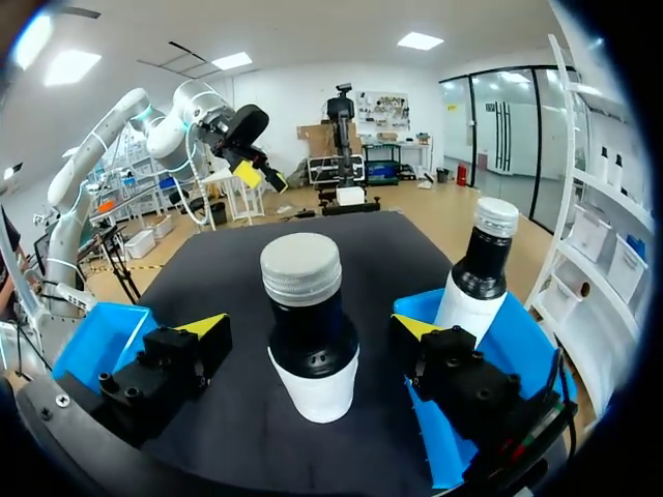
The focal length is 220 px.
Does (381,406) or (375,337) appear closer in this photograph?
(381,406)

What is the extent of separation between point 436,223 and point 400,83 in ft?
10.313

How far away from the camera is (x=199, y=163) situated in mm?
484

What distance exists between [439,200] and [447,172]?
1272mm

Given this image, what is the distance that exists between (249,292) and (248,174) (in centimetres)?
21.1

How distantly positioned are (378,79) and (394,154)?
1613mm

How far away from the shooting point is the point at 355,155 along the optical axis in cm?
336.5

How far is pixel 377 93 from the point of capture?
344.7 cm

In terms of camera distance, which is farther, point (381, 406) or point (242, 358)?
point (242, 358)

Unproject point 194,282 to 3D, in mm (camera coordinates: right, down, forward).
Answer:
(-273, 87, 418)

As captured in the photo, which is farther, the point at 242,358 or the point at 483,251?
the point at 242,358

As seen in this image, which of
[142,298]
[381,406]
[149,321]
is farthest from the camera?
[142,298]

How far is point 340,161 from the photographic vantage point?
2.380m

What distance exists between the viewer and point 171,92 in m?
2.770

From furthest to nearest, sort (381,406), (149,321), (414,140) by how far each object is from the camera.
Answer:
(414,140)
(149,321)
(381,406)

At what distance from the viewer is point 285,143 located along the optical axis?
3809 mm

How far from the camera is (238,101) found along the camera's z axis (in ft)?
10.971

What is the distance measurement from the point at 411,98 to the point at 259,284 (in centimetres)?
473.7

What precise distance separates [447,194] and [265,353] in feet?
12.244

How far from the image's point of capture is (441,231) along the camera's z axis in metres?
2.112

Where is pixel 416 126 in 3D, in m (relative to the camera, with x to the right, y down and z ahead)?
(2.023, -2.403, 3.773)

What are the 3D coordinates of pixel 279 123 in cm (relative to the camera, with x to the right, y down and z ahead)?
(-75.1, -222.1, 362.8)

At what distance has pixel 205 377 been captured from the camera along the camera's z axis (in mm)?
68
